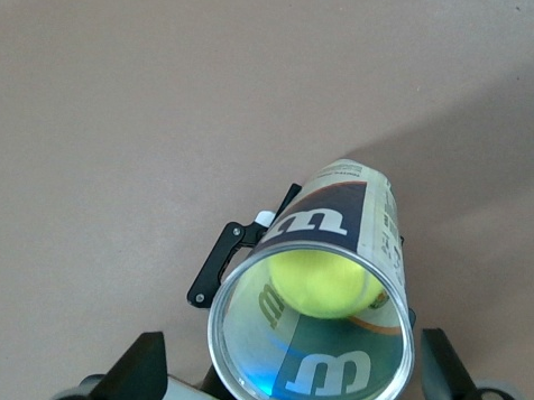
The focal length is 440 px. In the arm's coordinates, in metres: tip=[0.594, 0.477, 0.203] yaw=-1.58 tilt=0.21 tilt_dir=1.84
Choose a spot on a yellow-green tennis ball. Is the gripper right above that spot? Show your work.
Yellow-green tennis ball: at (321, 284)
Spot straight below the gripper: (317, 289)
Error right in the image ≈ 0.002 m
Error up in the image ≈ 0.003 m
Image right, in the arm's axes = (cos(yaw), sin(yaw)) = (cos(-1.58), sin(-1.58)) = (-0.009, -1.000)
Image up, in the arm's axes = (-sin(yaw), cos(yaw)) = (1.000, -0.009)
Move = error right × image right + error up × image up = 0.002 × (-0.009, -1.000) + 0.003 × (1.000, -0.009) = (0.003, -0.002) m
New position = tip + move = (0.594, 0.477) + (0.003, -0.002) = (0.597, 0.475) m
Distance to move = √(0.003² + (-0.002)²) = 0.004 m
Lined up (within 0.02 m)? 0.004 < 0.02, so yes
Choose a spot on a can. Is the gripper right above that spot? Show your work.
Can: at (309, 371)
Spot straight below the gripper: (317, 289)
Error right in the image ≈ 0.000 m
Error up in the image ≈ -0.029 m
Image right, in the arm's axes = (cos(yaw), sin(yaw)) = (cos(-1.58), sin(-1.58)) = (-0.009, -1.000)
Image up, in the arm's axes = (-sin(yaw), cos(yaw)) = (1.000, -0.009)
Move = error right × image right + error up × image up = 0.000 × (-0.009, -1.000) + (-0.029) × (1.000, -0.009) = (-0.029, 0.000) m
New position = tip + move = (0.594, 0.477) + (-0.029, 0.000) = (0.565, 0.477) m
Distance to move = √((-0.029)² + 0.000²) = 0.029 m
Lined up (within 0.02 m)? 0.029 ≥ 0.02, so no
